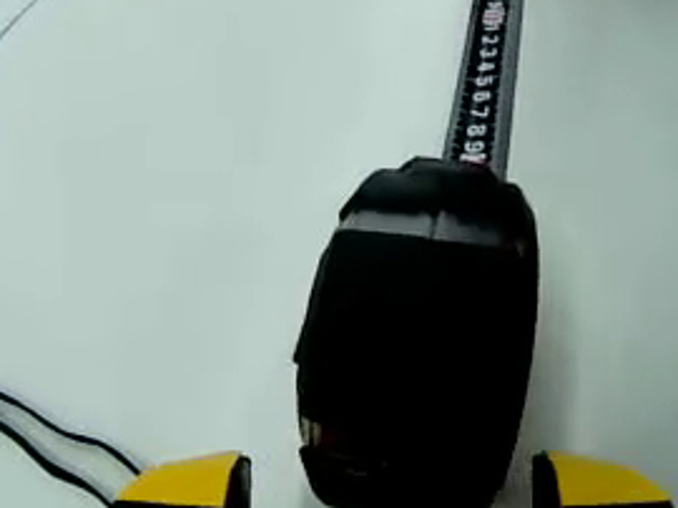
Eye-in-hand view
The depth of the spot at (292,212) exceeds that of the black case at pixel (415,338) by 5 in.
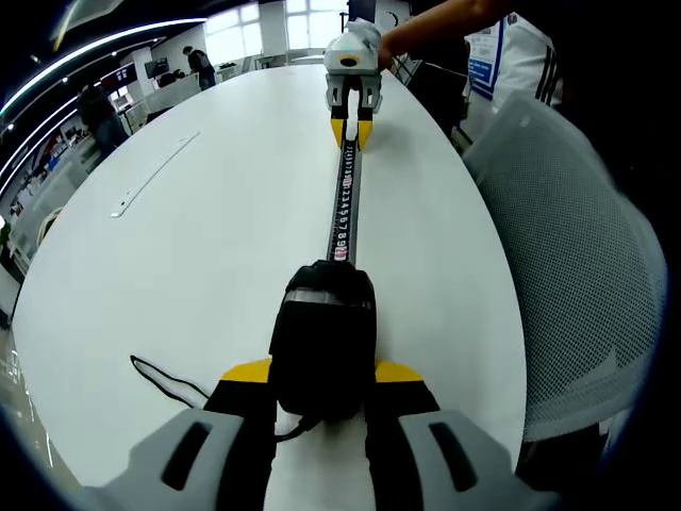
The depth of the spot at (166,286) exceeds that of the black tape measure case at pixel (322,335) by 4 in.
